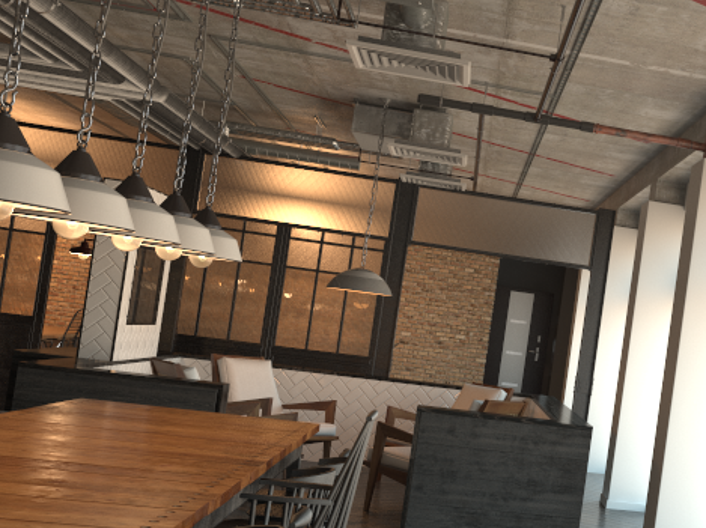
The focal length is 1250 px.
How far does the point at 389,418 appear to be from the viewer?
36.3ft

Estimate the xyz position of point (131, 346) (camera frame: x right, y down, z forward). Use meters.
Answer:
(-1.55, 0.63, 10.37)

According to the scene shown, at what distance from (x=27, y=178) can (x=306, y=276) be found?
10.4m

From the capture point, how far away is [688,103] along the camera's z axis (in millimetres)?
8338

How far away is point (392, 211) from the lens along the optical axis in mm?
12781

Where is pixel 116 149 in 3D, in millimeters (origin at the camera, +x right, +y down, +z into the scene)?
(-2054, -1047, 13040)

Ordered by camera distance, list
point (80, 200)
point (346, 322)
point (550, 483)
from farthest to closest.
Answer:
point (346, 322), point (550, 483), point (80, 200)

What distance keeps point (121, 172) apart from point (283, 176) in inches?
56.1

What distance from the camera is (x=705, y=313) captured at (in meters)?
7.80

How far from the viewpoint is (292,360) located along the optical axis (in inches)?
546

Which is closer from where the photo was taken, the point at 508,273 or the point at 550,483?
the point at 550,483

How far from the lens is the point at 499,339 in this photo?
65.3ft

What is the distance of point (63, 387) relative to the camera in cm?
870

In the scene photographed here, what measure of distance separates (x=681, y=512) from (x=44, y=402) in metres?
3.98

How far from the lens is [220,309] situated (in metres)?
14.0

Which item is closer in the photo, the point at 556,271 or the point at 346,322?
the point at 346,322

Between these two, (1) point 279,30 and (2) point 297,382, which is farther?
(2) point 297,382

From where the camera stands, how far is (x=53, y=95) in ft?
44.8

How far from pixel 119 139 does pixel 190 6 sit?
4775 mm

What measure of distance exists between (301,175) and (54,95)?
8.26 feet

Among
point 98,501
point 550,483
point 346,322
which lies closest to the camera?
point 98,501

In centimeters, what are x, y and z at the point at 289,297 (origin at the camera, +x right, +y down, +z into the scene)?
(-59, 35, 1391)

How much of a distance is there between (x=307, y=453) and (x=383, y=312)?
161cm
